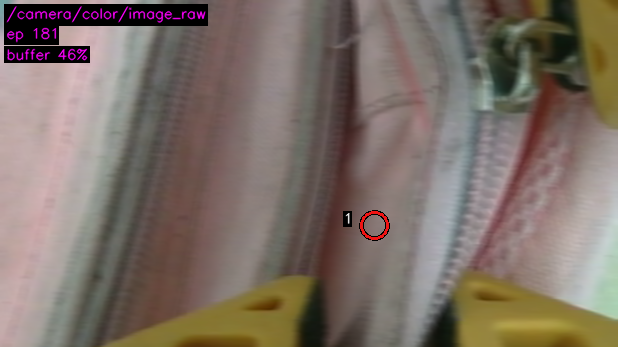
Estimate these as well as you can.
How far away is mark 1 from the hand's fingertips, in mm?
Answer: 13 mm.
